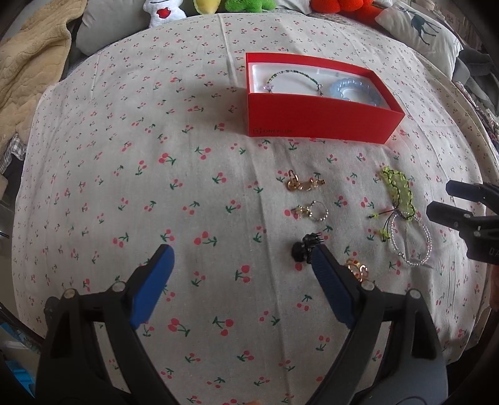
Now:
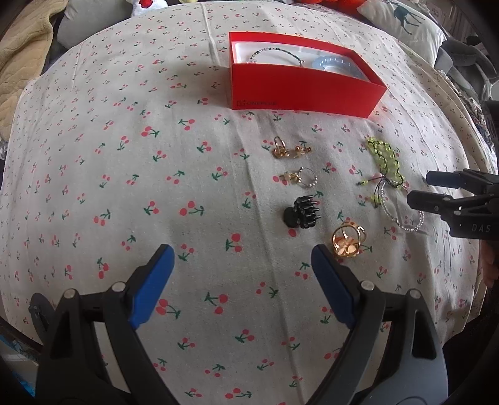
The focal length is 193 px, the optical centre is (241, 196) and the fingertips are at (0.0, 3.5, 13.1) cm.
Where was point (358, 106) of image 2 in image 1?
[375, 132]
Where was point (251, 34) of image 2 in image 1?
[268, 55]
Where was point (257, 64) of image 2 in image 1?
[274, 94]
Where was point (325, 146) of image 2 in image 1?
[338, 178]
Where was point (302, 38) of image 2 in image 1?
[320, 57]
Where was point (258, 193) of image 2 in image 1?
[268, 228]
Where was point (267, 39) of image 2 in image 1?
[285, 60]
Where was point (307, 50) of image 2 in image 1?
[326, 71]
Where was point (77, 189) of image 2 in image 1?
[96, 208]
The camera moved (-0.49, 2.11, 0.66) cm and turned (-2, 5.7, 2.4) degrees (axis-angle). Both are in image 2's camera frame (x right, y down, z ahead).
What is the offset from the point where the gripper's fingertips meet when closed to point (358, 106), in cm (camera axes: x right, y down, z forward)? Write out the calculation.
In image 1: (375, 132)
Lens distortion: too large to triangulate
Depth by eye ~ 17.8 cm
Right of the camera ~ 13.8 cm
Down from the camera ~ -10.6 cm
Offset = (right, down, depth) - fingertips = (13.8, -10.6, 17.8) - (0.0, 3.5, 13.1) = (13.8, -14.1, 4.7) cm
Between the fingers? no
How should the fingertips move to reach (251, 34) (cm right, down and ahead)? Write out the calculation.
In image 1: (268, 55)
Lens distortion: too large to triangulate
Depth by eye ~ 17.1 cm
Right of the camera ~ 1.2 cm
Down from the camera ~ -19.5 cm
Offset = (right, down, depth) - fingertips = (1.2, -19.5, 17.1) - (0.0, 3.5, 13.1) = (1.2, -23.0, 4.0) cm
Between the fingers? no
